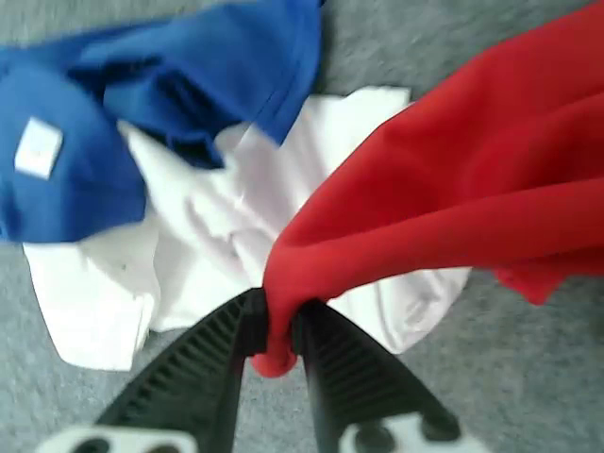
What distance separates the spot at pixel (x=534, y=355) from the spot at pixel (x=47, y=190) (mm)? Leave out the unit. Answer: 229
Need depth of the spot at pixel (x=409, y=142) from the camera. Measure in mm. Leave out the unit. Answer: 177
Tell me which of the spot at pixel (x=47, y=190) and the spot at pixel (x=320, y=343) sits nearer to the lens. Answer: spot at pixel (x=320, y=343)
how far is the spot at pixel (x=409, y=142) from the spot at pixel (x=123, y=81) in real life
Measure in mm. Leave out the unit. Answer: 121
